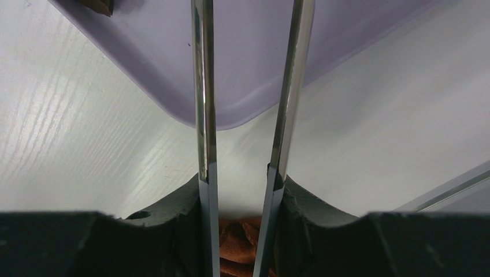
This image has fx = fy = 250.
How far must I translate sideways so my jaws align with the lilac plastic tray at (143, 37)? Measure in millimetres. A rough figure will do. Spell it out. Left fifty-one millimetres
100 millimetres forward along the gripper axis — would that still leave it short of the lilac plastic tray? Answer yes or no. No
